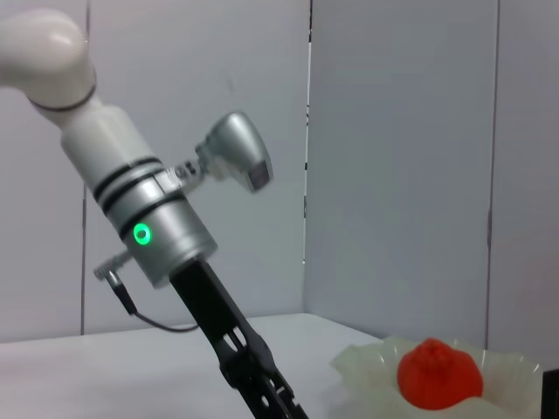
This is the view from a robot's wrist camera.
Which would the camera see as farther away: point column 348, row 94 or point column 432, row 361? Point column 348, row 94
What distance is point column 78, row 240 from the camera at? 84.7 cm
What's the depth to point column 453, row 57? 77.1 cm
